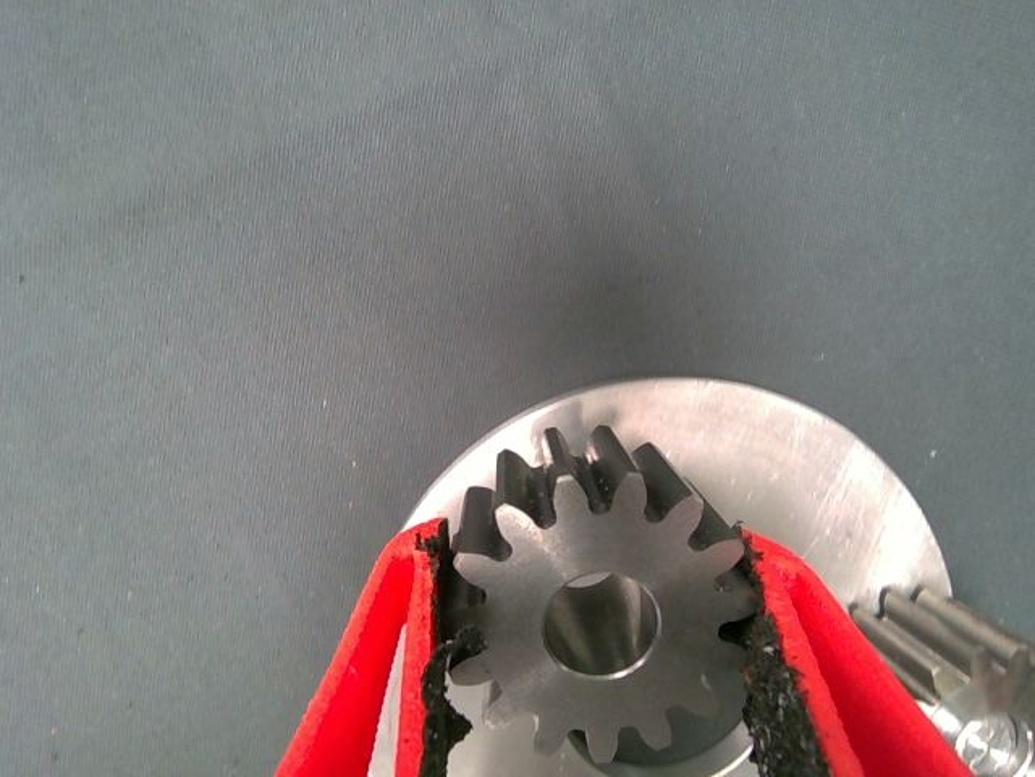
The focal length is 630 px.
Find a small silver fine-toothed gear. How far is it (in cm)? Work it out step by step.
Location: (602, 562)
Edge pixels: (484, 594), (752, 594)
Size in pixels = 752 - 484 = 268 px
Physical size ≈ 3.5 cm
Distance = focal length · physical size / size in pixels = 630 · 3.5 / 268 = 8.2 cm
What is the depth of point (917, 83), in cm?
14.4
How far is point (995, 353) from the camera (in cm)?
15.3
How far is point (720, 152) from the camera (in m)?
0.142
